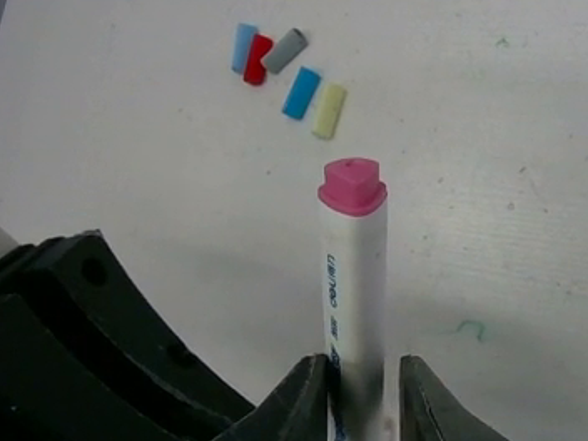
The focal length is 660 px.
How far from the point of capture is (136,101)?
0.513m

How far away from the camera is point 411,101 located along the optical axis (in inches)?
14.18

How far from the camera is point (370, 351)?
0.134 metres

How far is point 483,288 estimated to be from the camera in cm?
31.2

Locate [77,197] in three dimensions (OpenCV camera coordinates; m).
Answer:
(-0.167, -0.017, 0.535)

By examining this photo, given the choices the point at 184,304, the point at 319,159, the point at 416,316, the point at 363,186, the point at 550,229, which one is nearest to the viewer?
the point at 363,186

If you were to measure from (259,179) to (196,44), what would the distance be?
12.7 cm

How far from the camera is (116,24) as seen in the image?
0.549m

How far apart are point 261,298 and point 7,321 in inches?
9.74

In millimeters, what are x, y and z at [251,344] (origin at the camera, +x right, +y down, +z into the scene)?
(-25, 75, 395)

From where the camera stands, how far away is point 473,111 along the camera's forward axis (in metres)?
0.336

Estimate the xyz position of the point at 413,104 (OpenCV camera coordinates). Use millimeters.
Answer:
(66, -63, 359)

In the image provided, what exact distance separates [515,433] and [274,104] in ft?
0.804

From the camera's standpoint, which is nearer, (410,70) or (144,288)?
(410,70)

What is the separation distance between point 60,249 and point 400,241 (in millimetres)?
206

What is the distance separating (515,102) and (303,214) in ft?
0.448

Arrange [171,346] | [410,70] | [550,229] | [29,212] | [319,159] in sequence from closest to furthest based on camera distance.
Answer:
1. [171,346]
2. [550,229]
3. [410,70]
4. [319,159]
5. [29,212]

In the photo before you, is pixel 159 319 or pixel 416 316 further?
pixel 416 316

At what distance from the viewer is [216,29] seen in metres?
0.473

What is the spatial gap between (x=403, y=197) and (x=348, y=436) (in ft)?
0.716

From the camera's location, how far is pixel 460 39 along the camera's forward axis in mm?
350

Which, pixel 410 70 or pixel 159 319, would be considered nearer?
pixel 159 319

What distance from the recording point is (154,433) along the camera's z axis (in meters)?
0.164
